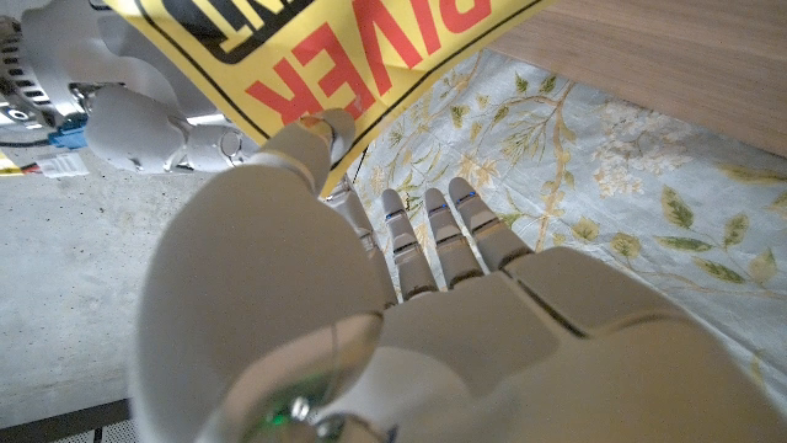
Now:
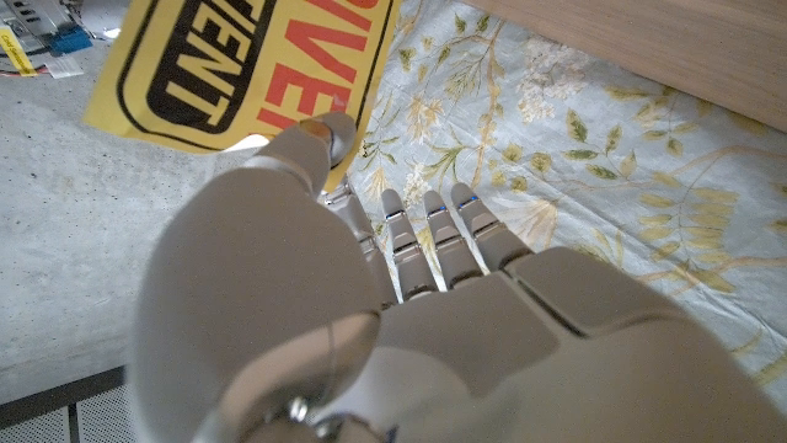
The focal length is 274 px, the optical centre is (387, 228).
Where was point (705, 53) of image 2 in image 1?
out of view
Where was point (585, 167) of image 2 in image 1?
[693, 261]
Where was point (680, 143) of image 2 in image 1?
out of view
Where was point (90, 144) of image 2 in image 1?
[152, 184]
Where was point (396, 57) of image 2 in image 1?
[447, 113]
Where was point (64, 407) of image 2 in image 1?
[91, 431]
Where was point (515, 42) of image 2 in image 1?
[589, 105]
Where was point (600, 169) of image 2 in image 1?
[716, 266]
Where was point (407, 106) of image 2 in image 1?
[457, 163]
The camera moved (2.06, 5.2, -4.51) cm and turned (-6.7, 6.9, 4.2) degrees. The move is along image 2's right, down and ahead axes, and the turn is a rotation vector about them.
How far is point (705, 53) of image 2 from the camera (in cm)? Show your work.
In image 1: out of view, so can't triangulate
Depth: about 26.3 cm
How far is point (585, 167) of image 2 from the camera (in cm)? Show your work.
In image 1: (693, 261)
Lens distortion: small
Without the rotation = (693, 261) rotated by (6.7, -6.9, -4.2) degrees = (627, 208)
Parallax in x = 627 - 585 = 42 px
Pixels from centre = 627 - 387 = 240 px
Depth = (focal length * move right - pixels from centre * move ahead) / parallax = (274 * 2.06 - 240 * (-4.51)) / 42 = (564.44 - (-1082.4)) / 42 = 1646.84 / 42 = 39.2 cm
